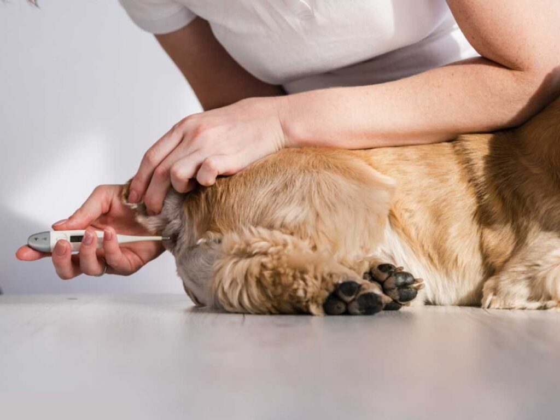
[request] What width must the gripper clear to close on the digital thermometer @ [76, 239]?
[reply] around 0.7 in
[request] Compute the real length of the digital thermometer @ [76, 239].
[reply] around 4.7 in
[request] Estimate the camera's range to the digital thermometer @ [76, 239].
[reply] around 35.0 in
